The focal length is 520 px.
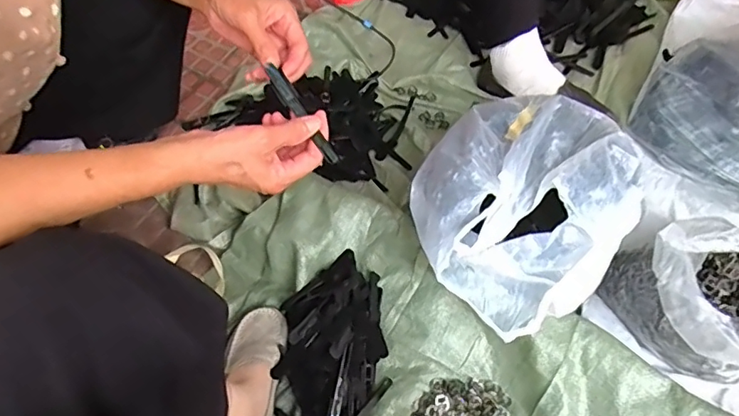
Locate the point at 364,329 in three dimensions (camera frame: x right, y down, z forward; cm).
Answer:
(-0.6, 16.2, 69.4)

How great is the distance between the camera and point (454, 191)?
0.665 meters

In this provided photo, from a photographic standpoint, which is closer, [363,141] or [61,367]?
[61,367]

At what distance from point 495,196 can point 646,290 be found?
22.5 centimetres

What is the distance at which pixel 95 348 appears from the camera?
34.9cm

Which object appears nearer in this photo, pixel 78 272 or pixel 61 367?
pixel 61 367

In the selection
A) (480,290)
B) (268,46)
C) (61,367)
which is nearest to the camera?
(61,367)

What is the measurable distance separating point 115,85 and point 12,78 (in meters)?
0.225

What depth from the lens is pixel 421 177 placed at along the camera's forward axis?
716 mm

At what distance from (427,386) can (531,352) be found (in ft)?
0.466

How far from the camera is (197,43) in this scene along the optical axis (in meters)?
1.021

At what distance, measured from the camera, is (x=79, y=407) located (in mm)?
331

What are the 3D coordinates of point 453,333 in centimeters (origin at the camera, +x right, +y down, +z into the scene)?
(11.4, 17.0, 70.5)

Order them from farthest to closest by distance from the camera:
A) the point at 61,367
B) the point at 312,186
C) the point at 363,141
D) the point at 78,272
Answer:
the point at 363,141, the point at 312,186, the point at 78,272, the point at 61,367

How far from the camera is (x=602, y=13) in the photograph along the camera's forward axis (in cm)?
95.5

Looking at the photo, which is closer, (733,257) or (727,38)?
(733,257)

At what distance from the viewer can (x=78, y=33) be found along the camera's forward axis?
600 millimetres

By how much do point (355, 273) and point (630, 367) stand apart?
0.367 metres

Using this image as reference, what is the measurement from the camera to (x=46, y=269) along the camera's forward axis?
358mm

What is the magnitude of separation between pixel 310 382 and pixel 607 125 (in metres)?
0.525

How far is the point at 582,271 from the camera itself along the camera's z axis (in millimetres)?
625

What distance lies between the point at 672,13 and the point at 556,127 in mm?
474

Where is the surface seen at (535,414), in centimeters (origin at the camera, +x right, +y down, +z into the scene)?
(21.0, 26.0, 65.7)
